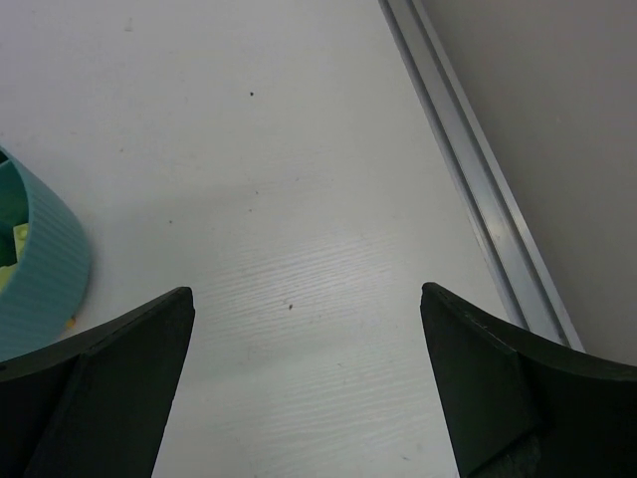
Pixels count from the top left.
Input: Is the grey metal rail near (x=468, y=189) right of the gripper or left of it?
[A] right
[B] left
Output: A
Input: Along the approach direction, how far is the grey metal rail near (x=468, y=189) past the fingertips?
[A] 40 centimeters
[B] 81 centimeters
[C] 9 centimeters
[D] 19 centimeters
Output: D
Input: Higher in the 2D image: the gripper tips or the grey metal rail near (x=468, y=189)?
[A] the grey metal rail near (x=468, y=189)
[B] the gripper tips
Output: A
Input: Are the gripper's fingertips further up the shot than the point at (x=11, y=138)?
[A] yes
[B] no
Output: B
